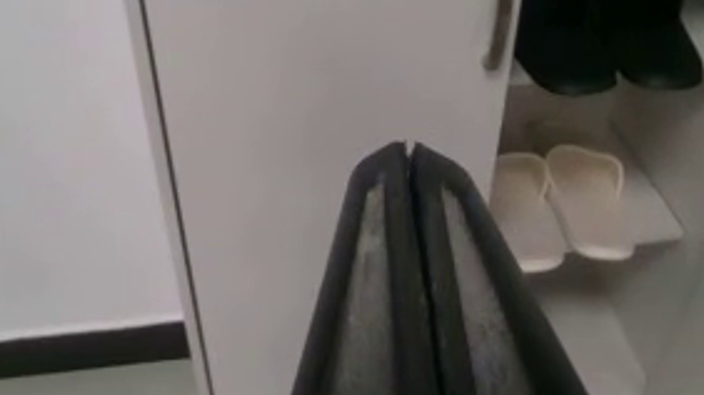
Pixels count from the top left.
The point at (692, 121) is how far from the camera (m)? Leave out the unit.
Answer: 0.687
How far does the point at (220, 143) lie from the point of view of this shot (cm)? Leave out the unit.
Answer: 48.0
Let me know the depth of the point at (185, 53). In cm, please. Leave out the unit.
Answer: 43.6
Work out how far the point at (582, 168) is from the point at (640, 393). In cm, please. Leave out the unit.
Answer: 24.2
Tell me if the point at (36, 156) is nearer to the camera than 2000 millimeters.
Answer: yes
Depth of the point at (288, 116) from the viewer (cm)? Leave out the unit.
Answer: 47.8
